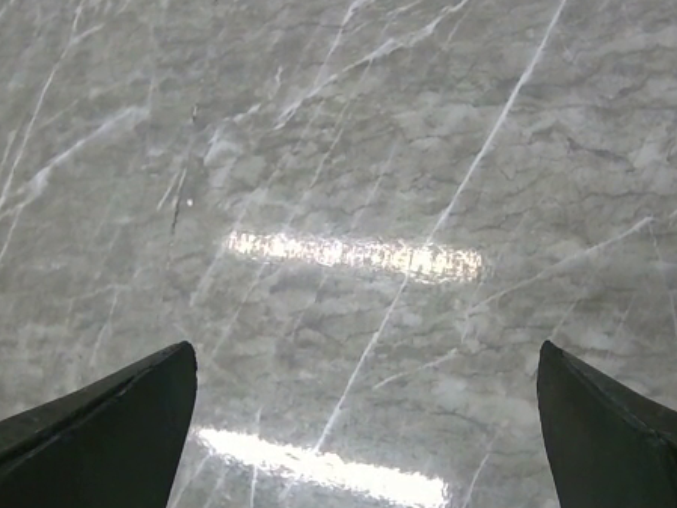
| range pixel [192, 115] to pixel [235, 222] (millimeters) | 75 |
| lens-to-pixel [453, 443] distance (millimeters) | 271 |
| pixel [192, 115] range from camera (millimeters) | 365 |
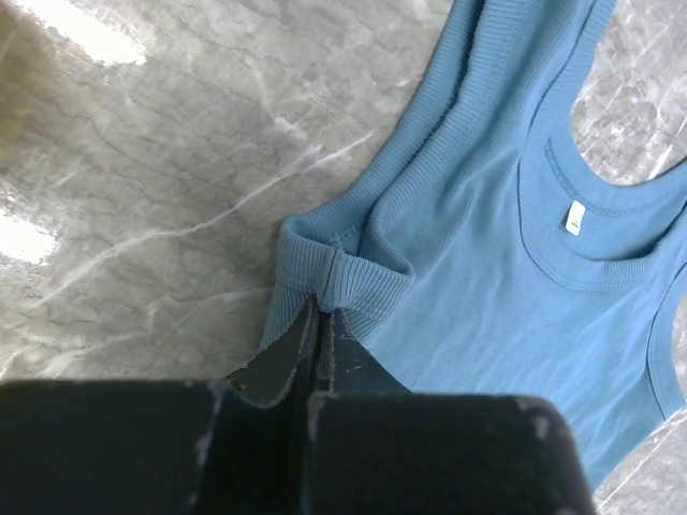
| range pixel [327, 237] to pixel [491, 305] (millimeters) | 105 |
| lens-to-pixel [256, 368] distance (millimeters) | 86 |
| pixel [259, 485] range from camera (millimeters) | 54 |
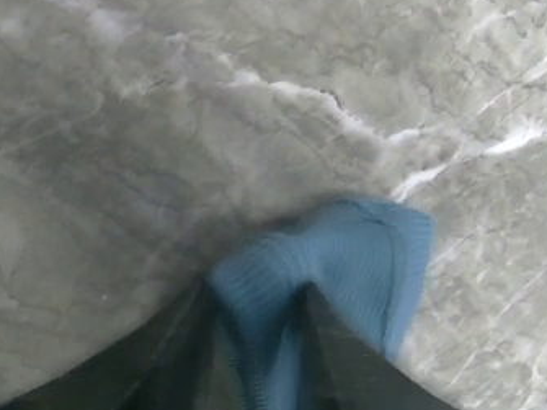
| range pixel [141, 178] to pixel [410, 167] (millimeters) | 82 |
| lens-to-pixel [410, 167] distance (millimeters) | 191 |
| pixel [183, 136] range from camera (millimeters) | 154 |
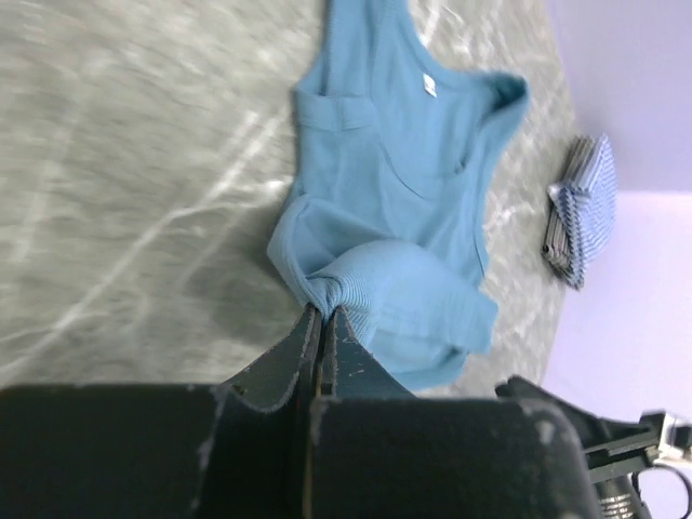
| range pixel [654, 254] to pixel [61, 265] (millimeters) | 920 |
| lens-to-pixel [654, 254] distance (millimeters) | 779 |
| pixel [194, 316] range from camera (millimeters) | 236 |
